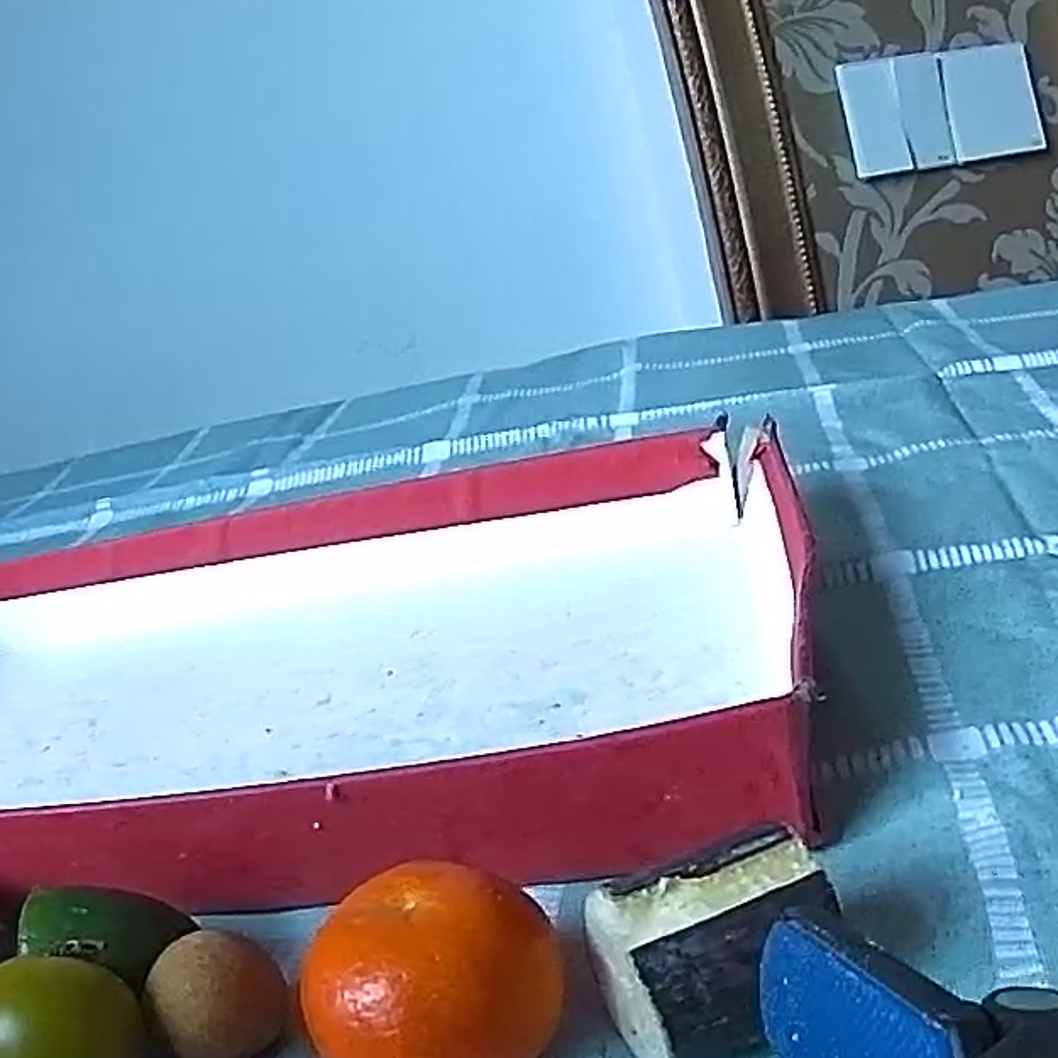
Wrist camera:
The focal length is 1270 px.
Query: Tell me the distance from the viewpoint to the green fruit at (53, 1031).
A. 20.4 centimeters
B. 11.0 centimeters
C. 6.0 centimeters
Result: A. 20.4 centimeters
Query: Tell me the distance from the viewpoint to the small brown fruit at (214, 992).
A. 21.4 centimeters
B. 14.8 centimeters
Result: A. 21.4 centimeters
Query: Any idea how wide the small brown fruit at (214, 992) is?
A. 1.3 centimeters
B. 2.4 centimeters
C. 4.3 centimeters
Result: B. 2.4 centimeters
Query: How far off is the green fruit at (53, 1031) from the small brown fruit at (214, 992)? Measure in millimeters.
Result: 29 millimeters
